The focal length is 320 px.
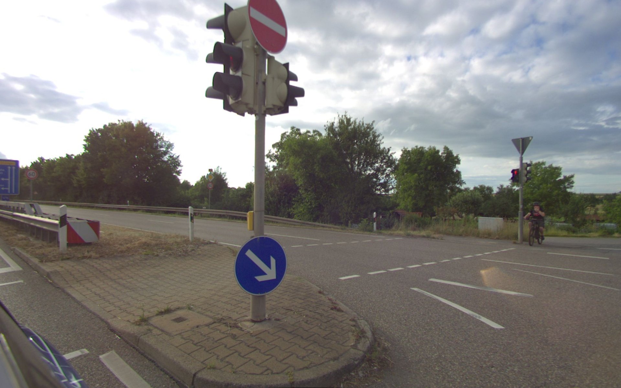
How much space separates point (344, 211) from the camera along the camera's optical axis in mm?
21096

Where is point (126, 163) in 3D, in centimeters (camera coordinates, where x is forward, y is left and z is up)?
(4097, 2271, 365)

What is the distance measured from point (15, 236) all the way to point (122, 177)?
32.2 meters

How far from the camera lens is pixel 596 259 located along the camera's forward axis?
9790 millimetres

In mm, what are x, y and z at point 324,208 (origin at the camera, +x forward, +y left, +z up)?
(22036, -1260, -1012)

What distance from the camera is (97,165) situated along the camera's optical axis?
44419 millimetres

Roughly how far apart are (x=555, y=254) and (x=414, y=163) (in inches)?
1828

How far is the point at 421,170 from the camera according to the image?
53409 mm

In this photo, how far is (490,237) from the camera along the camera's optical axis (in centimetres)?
1508

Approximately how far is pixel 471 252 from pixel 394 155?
10.4 meters

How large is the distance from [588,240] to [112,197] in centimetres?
5262

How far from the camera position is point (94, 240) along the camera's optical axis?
27.4 feet

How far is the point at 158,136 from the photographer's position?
44.8m

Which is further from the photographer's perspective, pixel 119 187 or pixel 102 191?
pixel 102 191

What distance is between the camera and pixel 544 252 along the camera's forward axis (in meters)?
11.1

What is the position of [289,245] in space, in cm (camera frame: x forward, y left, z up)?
(1109, 54, -176)

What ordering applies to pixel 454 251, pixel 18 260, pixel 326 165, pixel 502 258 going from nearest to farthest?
1. pixel 18 260
2. pixel 502 258
3. pixel 454 251
4. pixel 326 165

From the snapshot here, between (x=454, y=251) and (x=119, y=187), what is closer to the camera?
(x=454, y=251)

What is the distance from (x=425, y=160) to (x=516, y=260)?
4655cm

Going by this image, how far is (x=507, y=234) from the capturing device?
48.8ft

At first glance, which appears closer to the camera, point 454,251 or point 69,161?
point 454,251

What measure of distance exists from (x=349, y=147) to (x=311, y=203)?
17.9 feet

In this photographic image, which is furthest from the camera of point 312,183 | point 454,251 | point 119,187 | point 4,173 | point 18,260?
point 119,187
